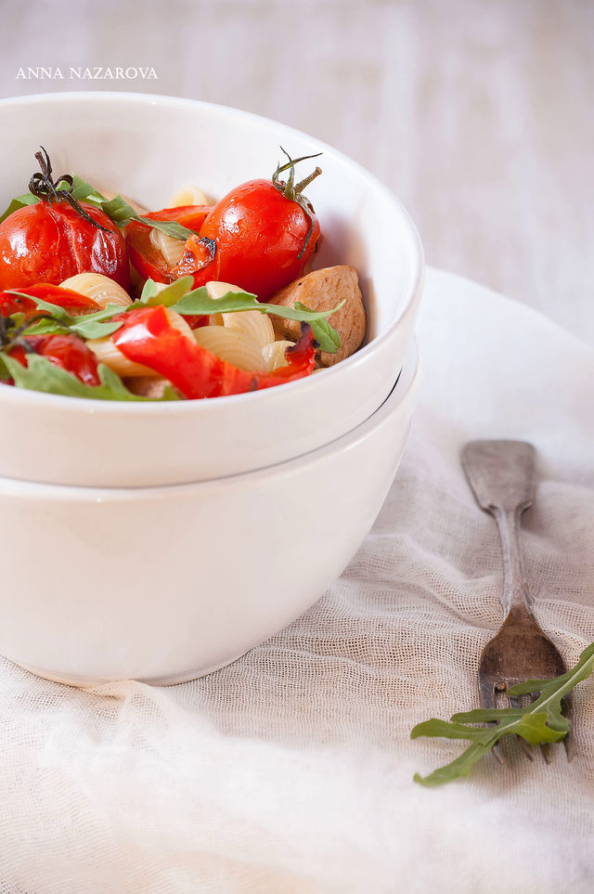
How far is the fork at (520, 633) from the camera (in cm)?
84.0
